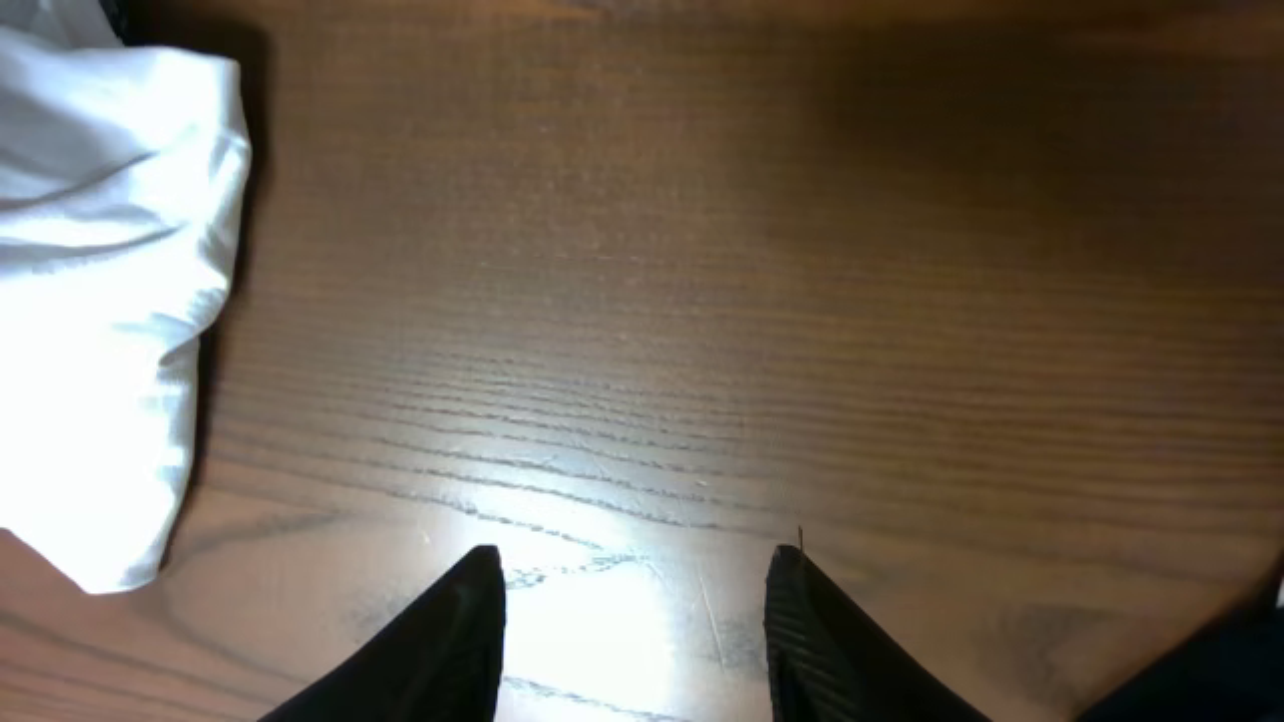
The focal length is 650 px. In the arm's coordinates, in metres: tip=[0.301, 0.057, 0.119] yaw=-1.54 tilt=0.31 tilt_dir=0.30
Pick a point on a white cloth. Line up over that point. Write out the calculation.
White cloth: pixel (123, 127)
Going straight down, the gripper lands at: (669, 413)
Error right in the image ≈ -0.180 m
Error up in the image ≈ 0.094 m
Image right, in the arm's axes = (cos(yaw), sin(yaw)) = (cos(-1.54), sin(-1.54)) = (0.031, -1.000)
Image up, in the arm's axes = (-sin(yaw), cos(yaw)) = (1.000, 0.031)
Move = error right × image right + error up × image up = -0.180 × (0.031, -1.000) + 0.094 × (1.000, 0.031) = (0.088, 0.183) m
New position = tip + move = (0.301, 0.057) + (0.088, 0.183) = (0.389, 0.240) m
Distance to move = √(0.088² + 0.183²) = 0.203 m
Lined up to begin with (within 0.02 m)? 0.203 ≥ 0.02, so no
